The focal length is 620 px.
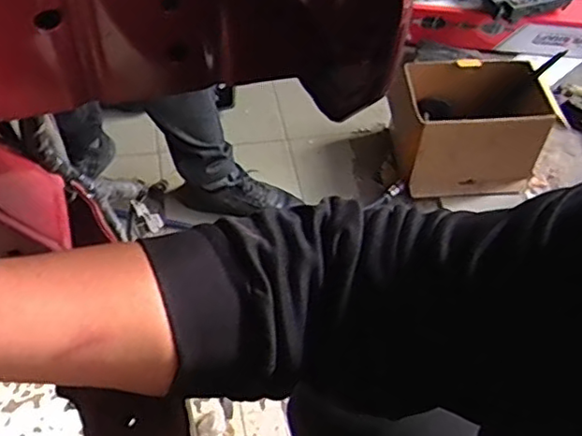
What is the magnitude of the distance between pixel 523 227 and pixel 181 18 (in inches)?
8.02

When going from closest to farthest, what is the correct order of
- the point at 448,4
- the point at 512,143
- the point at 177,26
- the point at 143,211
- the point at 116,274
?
the point at 177,26, the point at 116,274, the point at 143,211, the point at 512,143, the point at 448,4

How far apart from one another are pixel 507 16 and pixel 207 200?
981mm

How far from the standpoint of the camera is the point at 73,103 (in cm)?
33.2

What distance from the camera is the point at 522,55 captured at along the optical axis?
1790 mm

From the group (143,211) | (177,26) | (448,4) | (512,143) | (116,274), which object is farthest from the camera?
(448,4)

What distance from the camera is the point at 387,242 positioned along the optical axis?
365 mm

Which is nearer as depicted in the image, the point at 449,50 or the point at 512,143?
the point at 512,143

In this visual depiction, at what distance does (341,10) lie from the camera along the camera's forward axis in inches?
13.17

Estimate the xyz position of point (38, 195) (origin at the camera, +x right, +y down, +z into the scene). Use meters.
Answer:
(-0.190, -0.017, 0.466)

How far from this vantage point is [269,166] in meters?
1.452

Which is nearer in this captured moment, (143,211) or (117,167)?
(143,211)

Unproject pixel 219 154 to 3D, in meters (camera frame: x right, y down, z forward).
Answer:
(-0.140, -0.123, 1.209)

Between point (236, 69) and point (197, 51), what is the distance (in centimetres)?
2.6

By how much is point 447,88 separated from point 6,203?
118.1cm

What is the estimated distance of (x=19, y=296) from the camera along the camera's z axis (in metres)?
0.318

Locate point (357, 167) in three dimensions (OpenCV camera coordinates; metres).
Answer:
(0.157, -0.119, 1.448)

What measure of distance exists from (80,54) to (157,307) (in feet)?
0.455

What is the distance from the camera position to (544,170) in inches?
59.87

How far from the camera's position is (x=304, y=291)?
1.201 ft

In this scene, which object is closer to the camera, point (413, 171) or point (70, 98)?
point (70, 98)

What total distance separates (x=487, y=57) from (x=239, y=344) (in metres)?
1.653

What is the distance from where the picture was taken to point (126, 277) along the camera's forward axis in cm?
34.3
